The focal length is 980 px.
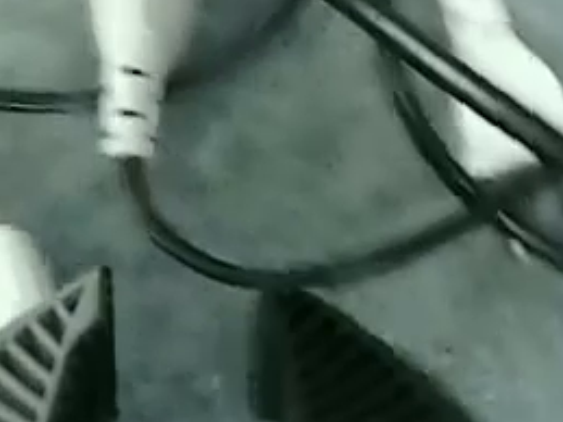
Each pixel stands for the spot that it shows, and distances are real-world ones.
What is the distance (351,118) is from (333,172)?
10mm

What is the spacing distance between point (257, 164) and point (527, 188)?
46 mm

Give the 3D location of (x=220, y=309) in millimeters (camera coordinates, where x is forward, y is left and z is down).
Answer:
(162, 10, 16)

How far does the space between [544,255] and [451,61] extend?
36mm

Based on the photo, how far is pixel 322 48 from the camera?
0.563 feet

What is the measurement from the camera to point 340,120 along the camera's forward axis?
0.170m

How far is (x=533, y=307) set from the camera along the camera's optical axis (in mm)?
171

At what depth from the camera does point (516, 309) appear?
170 mm

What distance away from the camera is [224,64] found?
17.0cm

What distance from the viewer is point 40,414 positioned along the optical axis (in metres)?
0.097

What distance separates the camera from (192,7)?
0.562ft

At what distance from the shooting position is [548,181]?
171 mm

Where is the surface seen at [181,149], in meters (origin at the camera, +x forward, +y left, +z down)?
(0.167, 0.017, -0.011)

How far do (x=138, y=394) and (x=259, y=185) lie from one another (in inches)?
1.55

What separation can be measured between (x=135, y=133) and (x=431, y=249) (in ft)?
0.176

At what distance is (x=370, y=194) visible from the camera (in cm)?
16.9

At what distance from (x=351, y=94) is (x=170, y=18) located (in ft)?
0.112

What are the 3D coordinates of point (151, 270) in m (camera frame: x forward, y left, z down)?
(0.162, 0.022, 0.010)
